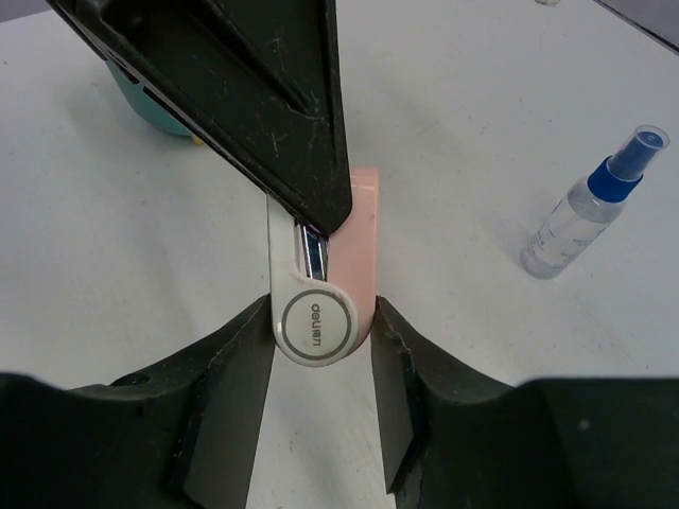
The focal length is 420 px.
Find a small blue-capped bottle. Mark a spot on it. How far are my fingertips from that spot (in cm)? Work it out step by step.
Where the fingertips would meet: pixel (322, 307), depth: about 14.9 cm
Small blue-capped bottle: pixel (592, 204), depth: about 24.3 cm
Ahead = object depth - fingertip depth = 24.3 - 14.9 = 9.4 cm
Right of the fingertips: about 15.5 cm
Down from the fingertips: about -5.0 cm
Distance = sqrt(ahead^2 + right^2 + down^2) = sqrt(9.4^2 + 15.5^2 + (-5.0)^2) = 18.8 cm
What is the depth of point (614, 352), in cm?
28.6
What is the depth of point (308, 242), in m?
0.13
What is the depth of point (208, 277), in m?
0.31
